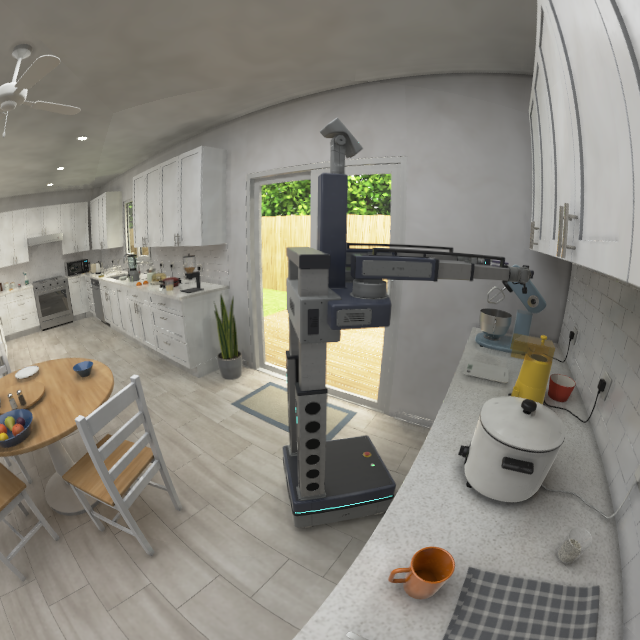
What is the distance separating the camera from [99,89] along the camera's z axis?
4.581ft

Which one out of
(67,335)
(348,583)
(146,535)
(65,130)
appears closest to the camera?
(348,583)

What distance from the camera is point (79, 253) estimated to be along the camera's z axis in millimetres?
5059

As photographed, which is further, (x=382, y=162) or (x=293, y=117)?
(x=293, y=117)

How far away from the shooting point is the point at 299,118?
7.397ft

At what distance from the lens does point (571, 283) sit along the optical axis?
1457 millimetres

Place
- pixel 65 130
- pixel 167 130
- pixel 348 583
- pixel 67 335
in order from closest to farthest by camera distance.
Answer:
pixel 348 583
pixel 65 130
pixel 167 130
pixel 67 335

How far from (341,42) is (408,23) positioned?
0.447m

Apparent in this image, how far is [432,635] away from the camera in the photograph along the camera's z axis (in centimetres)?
30.0

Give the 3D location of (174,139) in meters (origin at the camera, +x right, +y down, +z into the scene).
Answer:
(-1.808, -2.243, 3.044)

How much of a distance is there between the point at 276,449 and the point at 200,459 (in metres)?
0.563

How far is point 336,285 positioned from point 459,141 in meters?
1.429

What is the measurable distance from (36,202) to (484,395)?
7460 mm

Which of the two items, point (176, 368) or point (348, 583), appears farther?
point (176, 368)

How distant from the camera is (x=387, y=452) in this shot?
2052 mm

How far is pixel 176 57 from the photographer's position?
129.7cm

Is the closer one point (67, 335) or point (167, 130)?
point (167, 130)

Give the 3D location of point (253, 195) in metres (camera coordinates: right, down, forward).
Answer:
(-0.657, -1.230, 2.805)

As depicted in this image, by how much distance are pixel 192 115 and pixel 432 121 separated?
2249mm

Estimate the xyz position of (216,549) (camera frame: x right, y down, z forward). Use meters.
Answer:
(-0.545, 1.208, 1.229)

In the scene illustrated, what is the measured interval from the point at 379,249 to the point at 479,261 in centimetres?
82.6

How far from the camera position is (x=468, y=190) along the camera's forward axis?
1.737 metres

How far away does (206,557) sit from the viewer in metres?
1.169
